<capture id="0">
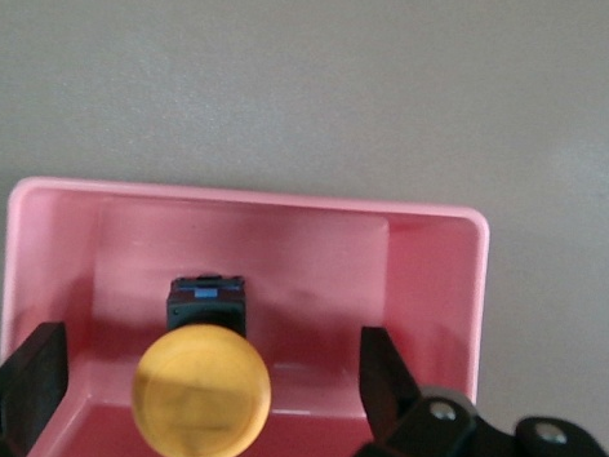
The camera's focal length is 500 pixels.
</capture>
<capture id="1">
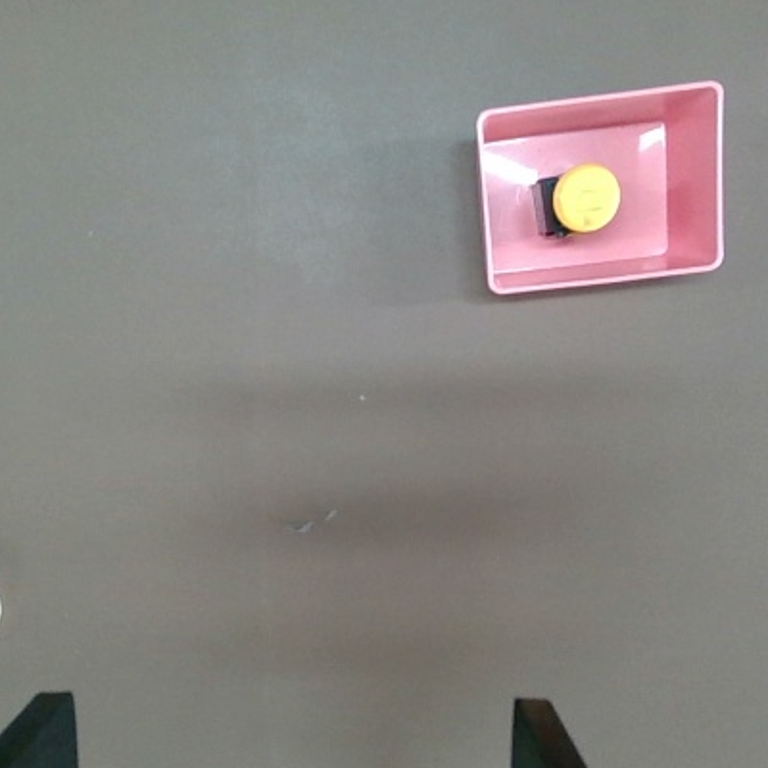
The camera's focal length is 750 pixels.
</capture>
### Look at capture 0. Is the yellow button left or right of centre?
Left

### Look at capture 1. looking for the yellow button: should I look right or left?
Right

